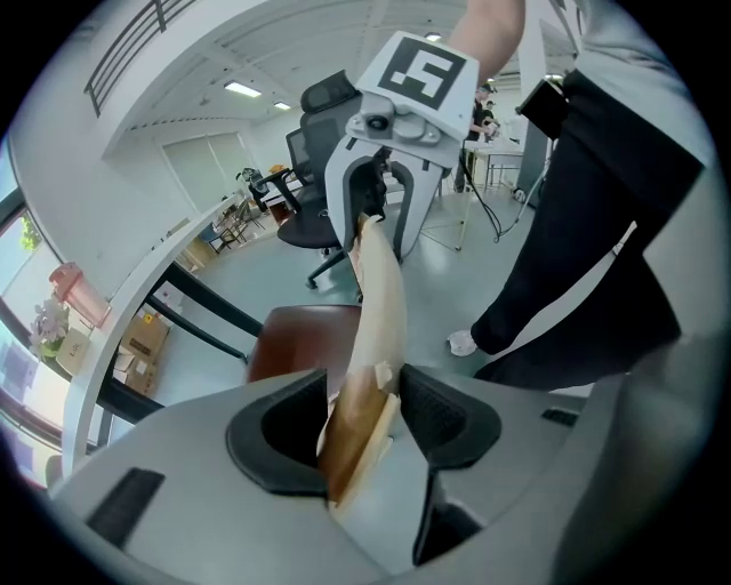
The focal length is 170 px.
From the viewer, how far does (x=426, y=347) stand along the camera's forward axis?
2.469 feet

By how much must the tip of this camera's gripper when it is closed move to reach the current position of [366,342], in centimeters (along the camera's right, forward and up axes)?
(-0.6, -1.9, 2.4)

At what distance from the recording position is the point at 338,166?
147 mm

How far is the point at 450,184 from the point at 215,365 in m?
3.220

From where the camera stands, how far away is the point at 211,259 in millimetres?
2248

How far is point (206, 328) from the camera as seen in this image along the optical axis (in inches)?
46.47

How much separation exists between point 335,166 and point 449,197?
204.9 cm

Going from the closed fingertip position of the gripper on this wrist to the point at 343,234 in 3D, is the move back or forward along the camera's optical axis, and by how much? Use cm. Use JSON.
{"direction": "forward", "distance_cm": 5.0}

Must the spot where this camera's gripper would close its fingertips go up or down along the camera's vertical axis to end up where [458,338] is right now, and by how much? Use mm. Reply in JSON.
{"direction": "down", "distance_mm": 175}

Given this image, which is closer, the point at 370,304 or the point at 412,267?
the point at 370,304

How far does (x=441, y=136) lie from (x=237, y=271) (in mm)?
2144

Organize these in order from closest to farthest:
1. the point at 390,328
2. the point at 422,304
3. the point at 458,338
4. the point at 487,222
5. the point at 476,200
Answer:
the point at 390,328 → the point at 458,338 → the point at 422,304 → the point at 487,222 → the point at 476,200

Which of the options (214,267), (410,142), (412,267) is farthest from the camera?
(214,267)

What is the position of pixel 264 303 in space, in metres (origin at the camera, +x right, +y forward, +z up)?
(-0.750, 1.216, -0.117)

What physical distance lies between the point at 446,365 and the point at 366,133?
0.824 metres

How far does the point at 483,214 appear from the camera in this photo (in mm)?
1344

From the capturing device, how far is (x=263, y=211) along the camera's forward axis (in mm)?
3297

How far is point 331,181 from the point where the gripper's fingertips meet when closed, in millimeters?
169

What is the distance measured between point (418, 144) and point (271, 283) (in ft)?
4.868

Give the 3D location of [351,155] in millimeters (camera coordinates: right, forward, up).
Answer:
(-10, 142, 128)

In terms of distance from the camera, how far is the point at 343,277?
1187mm

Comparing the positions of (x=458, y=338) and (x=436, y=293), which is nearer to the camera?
(x=458, y=338)

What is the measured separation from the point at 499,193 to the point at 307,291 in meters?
2.367

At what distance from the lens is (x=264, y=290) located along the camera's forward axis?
1321 millimetres

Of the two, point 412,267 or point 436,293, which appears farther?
point 412,267

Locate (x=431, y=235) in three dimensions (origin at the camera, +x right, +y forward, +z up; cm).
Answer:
(55.0, 127.5, 41.6)

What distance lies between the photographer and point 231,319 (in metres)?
0.491
